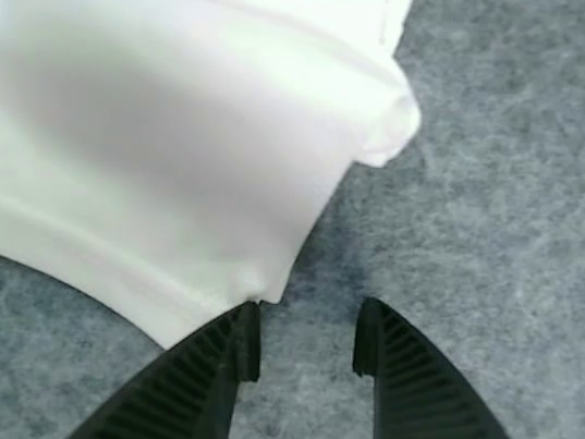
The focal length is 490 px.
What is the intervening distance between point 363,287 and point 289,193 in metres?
0.032

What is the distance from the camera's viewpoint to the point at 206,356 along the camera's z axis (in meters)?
0.104

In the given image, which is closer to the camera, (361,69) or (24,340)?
(361,69)

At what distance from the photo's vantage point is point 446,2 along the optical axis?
0.122 metres

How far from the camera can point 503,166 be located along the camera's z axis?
123 millimetres

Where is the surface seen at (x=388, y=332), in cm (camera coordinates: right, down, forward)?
(2.1, 2.5, 10.7)

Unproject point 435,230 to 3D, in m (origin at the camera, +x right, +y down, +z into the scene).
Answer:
(0.036, 0.003, 0.125)

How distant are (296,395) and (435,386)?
0.048 metres

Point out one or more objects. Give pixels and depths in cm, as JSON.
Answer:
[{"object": "white shirt", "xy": [173, 121], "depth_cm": 11.6}]

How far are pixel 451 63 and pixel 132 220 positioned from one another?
87 mm

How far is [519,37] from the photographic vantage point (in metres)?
0.121

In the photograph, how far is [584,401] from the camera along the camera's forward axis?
0.411 ft

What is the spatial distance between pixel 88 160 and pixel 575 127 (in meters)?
0.120

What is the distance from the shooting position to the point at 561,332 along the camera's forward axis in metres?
0.124

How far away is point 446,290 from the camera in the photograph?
4.93 inches

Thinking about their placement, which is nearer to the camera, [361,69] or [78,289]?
[361,69]

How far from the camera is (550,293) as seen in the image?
12.4 centimetres
